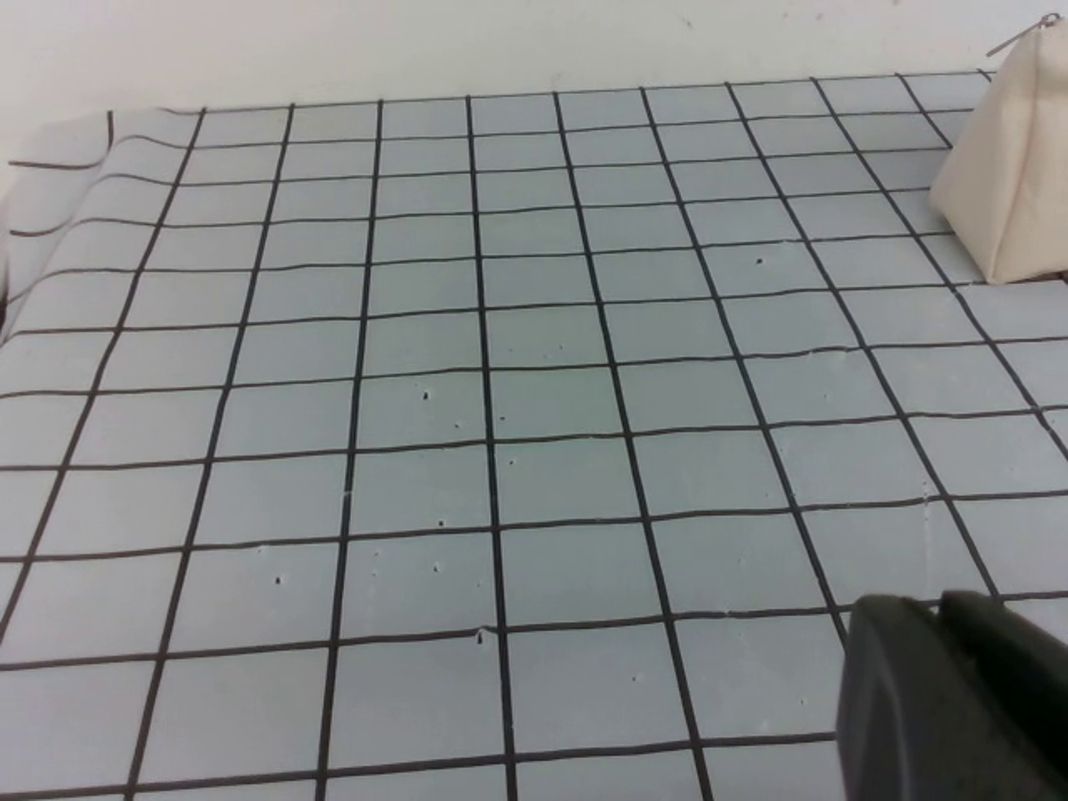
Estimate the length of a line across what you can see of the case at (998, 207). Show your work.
Actual size ≈ 10.6 cm
Opposite edges: (998, 70), (998, 282)
Size in pixels = 282 - 70 = 212 px
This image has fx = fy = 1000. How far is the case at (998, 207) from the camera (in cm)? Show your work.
Depth = focal length * actual size / size in pixels = 1000 * 10.6 / 212 = 50.0 cm
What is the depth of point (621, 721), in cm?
33.9
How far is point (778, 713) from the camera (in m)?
0.341
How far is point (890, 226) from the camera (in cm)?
57.1
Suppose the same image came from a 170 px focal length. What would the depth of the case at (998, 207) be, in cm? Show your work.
Depth = focal length * actual size / size in pixels = 170 * 10.6 / 212 = 8.5 cm
